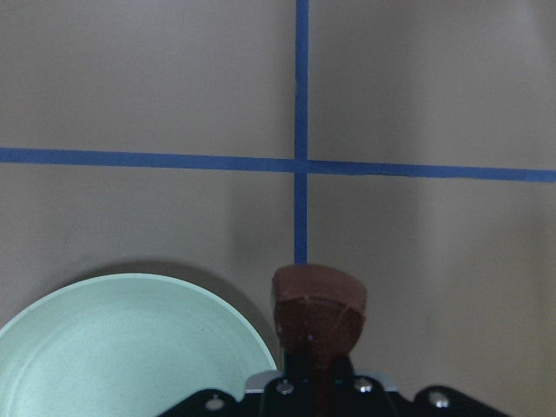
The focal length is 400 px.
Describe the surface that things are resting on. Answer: It is a flat, plain greyish surface with straight lines across it.
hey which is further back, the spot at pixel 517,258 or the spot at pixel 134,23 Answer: The spot at pixel 517,258 is deeper.
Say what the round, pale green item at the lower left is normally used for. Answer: Holding or serving food
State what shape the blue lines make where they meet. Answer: A cross
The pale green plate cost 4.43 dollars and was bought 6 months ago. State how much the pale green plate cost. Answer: 4.43 dollars
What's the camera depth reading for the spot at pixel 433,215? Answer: Maybe 0.32m.
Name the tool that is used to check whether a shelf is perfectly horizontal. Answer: A spirit level
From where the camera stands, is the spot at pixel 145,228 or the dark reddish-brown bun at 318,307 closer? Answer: The dark reddish-brown bun at 318,307 is closer.
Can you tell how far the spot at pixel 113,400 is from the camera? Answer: It's 0.27m away.
